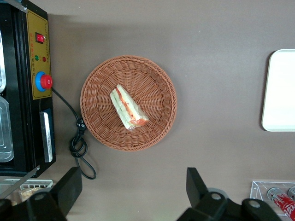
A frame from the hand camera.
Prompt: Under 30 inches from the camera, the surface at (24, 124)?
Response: yes

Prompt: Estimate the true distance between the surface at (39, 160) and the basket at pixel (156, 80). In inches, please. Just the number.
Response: 16.6

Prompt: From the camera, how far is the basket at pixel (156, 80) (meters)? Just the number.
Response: 0.558

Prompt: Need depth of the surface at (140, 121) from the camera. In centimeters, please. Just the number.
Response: 49.1

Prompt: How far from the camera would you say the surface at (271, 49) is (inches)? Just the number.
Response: 22.0

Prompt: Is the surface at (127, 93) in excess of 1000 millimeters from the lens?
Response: no

